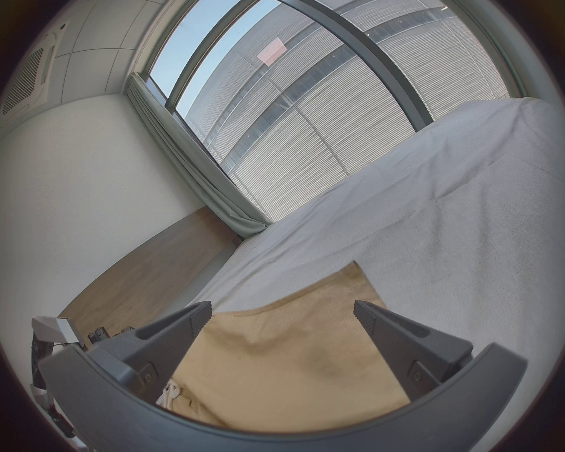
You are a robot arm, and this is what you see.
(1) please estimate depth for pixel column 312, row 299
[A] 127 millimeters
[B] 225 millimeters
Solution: [B]
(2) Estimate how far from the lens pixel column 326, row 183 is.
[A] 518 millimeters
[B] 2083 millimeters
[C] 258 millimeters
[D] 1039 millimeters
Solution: [D]
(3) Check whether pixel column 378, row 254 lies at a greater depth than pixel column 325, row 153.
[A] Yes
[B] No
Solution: [B]
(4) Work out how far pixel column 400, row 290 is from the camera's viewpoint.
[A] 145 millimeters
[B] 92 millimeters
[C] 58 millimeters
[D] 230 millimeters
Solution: [A]
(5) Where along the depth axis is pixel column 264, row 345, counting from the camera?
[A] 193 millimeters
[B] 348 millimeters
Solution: [A]
